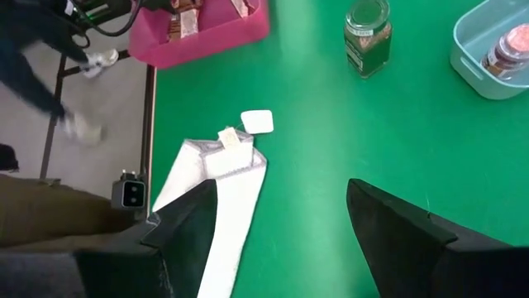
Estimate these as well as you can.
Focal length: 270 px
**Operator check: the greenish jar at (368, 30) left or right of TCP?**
Right

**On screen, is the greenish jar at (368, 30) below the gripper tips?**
No

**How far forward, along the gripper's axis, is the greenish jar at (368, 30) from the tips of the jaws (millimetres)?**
Around 218mm

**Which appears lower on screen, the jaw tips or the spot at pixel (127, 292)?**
The spot at pixel (127, 292)

